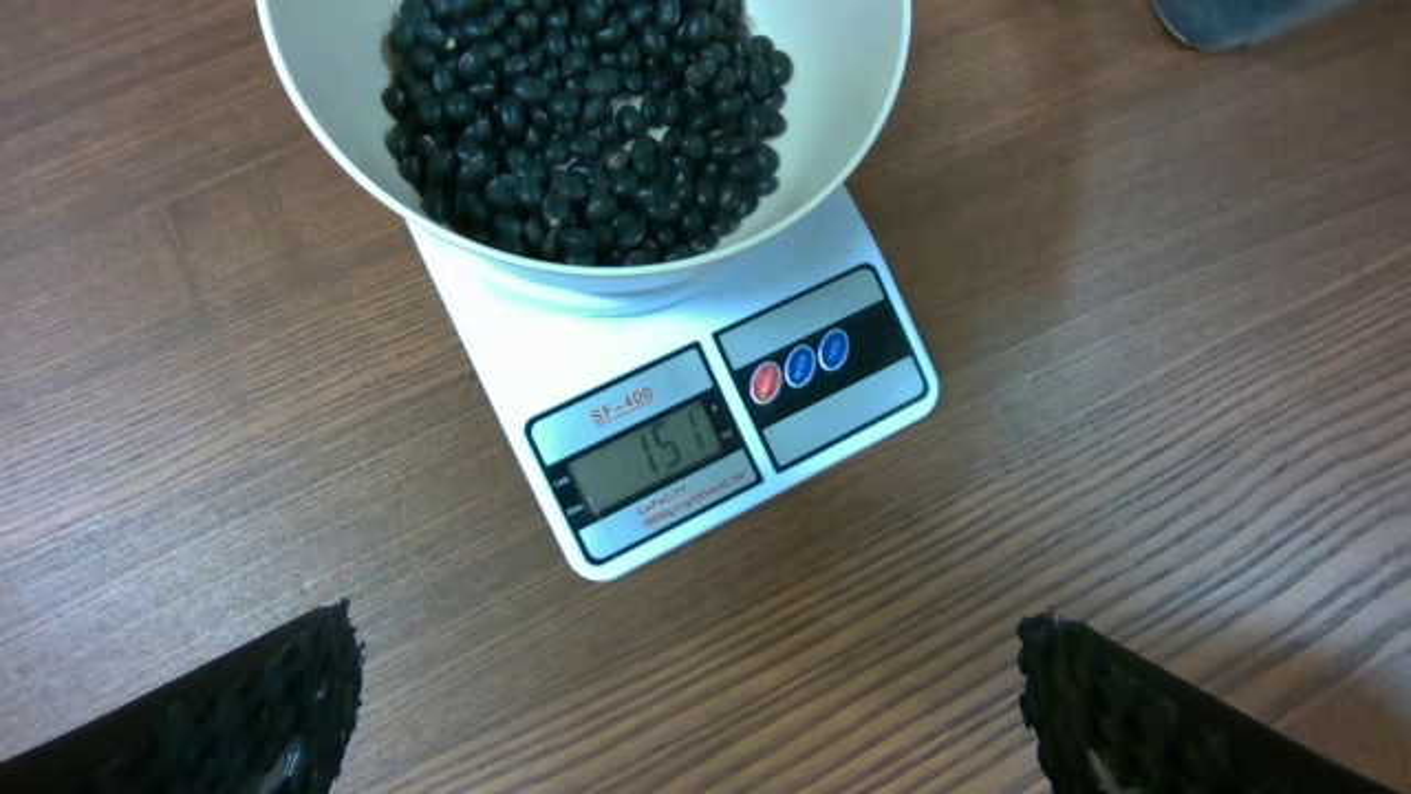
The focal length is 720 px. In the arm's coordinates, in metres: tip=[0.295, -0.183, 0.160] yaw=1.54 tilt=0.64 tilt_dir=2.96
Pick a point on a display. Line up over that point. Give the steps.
Display: at (655, 451)
Going straight down, the gripper lands at: (651, 569)
Error right in the picture ≈ 0.000 m
Error up in the picture ≈ 0.042 m
Picture right, in the arm's axes = (cos(yaw), sin(yaw)) = (cos(1.54), sin(1.54)) = (0.031, 1.000)
Picture up, in the arm's axes = (-sin(yaw), cos(yaw)) = (-1.000, 0.031)
Move = error right × picture right + error up × picture up = 0.000 × (0.031, 1.000) + 0.042 × (-1.000, 0.031) = (-0.042, 0.001) m
New position = tip + move = (0.295, -0.183) + (-0.042, 0.001) = (0.253, -0.182) m
Distance to move = √((-0.042)² + 0.001²) = 0.042 m
Already lined up (within 0.02 m)? 0.042 ≥ 0.02, so no
